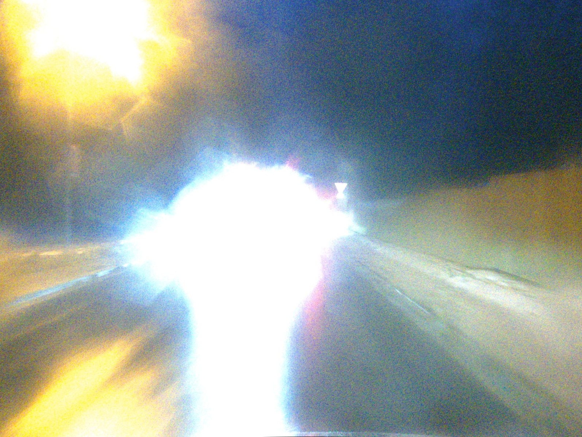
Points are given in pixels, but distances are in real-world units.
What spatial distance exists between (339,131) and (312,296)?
30.1 meters

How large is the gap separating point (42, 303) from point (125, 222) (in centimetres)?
4497

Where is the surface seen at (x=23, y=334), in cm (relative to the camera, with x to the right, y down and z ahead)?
(-329, 135, 733)

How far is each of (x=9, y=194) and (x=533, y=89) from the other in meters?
44.5

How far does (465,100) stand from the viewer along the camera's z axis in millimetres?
44437

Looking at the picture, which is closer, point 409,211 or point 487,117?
point 409,211

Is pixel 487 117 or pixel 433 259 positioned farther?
pixel 487 117

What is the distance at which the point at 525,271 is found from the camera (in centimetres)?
1160

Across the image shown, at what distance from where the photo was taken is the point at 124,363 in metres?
6.20

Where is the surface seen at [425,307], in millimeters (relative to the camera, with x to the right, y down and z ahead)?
(2124, 1347, 9225)

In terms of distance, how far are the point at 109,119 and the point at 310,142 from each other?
23091 millimetres

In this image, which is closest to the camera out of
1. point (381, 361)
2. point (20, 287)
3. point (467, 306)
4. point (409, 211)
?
point (381, 361)

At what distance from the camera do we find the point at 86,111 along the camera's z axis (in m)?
54.7

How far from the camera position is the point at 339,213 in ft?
132

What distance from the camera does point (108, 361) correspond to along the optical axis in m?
6.07

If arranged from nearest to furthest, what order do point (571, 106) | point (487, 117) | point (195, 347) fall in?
point (195, 347), point (571, 106), point (487, 117)

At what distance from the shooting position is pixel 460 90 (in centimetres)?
4481

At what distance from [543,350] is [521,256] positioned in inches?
230

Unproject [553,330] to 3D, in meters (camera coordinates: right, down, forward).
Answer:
(3.31, 1.35, 7.31)

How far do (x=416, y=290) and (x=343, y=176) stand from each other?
2939 centimetres

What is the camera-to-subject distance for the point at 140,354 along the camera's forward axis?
6.38m

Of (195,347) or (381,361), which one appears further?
(195,347)

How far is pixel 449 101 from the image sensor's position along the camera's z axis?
4525 centimetres
